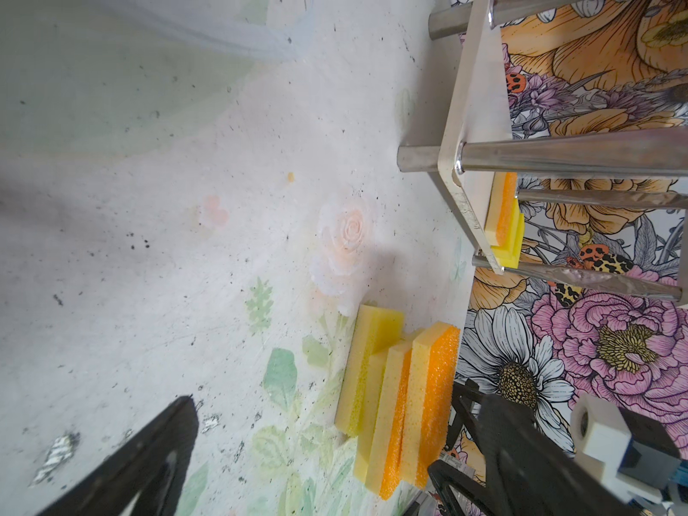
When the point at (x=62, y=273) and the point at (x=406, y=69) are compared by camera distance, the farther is the point at (x=406, y=69).
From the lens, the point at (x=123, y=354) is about 130 mm away.
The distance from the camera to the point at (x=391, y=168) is 306 mm.
